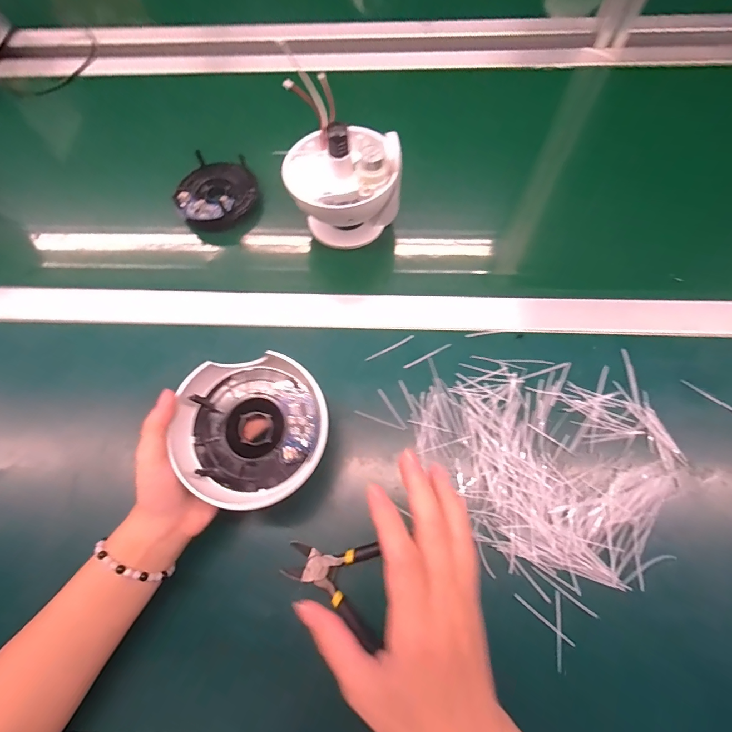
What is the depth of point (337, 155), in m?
0.354
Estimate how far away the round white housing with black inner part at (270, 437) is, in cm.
29.5
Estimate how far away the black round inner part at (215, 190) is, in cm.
46.5
